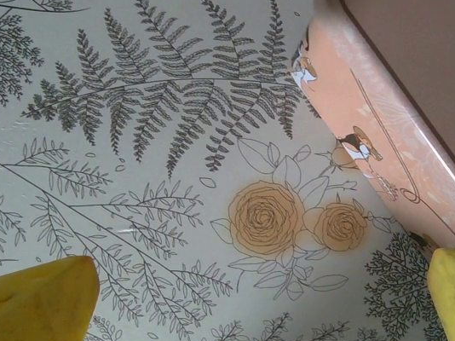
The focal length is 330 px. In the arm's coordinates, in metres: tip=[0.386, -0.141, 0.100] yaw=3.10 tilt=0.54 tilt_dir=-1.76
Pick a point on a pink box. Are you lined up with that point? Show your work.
Pink box: at (406, 113)
Where the gripper would land: (247, 225)
Gap right in the picture ≈ 0.043 m
Gap up in the picture ≈ 0.044 m
Picture right, in the arm's axes = (cos(yaw), sin(yaw)) = (cos(3.10), sin(3.10)) = (-0.999, 0.042)
Picture up, in the arm's axes = (-sin(yaw), cos(yaw)) = (-0.042, -0.999)
Move = gap right × picture right + gap up × picture up = 0.043 × (-0.999, 0.042) + 0.044 × (-0.042, -0.999) = (-0.045, -0.042) m
New position = tip + move = (0.386, -0.141) + (-0.045, -0.042) = (0.341, -0.183) m
Distance to move = √((-0.045)² + (-0.042)²) = 0.062 m
Lined up (within 0.02 m)? 0.062 ≥ 0.02, so no
